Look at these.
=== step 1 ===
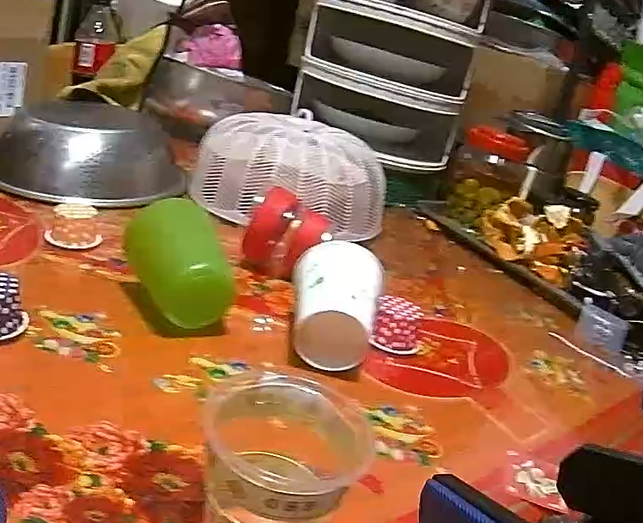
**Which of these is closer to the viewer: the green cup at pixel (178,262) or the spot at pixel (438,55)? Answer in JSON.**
{"estimate": "green cup at pixel (178,262)"}

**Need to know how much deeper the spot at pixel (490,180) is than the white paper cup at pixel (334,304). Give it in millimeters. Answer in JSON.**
{"estimate_mm": 365}

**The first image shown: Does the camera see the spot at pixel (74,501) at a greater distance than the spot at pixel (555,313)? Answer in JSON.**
{"estimate": false}

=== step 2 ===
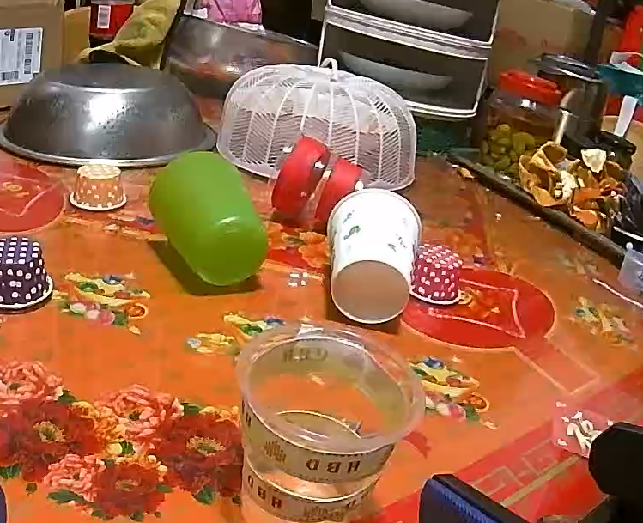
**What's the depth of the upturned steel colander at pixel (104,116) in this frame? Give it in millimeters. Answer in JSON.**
{"estimate_mm": 600}

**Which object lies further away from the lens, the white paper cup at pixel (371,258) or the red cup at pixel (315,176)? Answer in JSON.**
{"estimate": "red cup"}

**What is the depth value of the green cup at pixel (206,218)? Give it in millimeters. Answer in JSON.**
{"estimate_mm": 404}

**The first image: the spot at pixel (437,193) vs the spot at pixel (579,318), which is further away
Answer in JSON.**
{"estimate": "spot at pixel (437,193)"}

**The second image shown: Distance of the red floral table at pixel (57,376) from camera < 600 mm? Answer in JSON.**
{"estimate": true}

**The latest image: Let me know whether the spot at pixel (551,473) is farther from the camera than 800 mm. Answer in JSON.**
{"estimate": false}

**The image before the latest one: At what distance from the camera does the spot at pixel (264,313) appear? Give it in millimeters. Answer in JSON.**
{"estimate_mm": 494}

